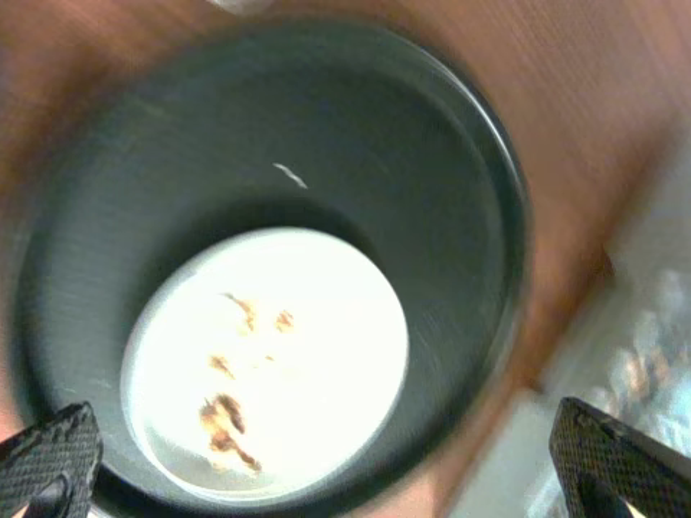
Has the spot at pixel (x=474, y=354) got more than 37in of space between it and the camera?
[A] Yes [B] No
B
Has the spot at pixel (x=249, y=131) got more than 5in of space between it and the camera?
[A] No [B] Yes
B
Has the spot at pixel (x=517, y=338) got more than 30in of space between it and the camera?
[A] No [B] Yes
A
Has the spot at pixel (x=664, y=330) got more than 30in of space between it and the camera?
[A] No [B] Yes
A
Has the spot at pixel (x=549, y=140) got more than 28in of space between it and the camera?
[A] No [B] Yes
A
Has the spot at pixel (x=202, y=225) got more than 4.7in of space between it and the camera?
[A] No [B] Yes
B
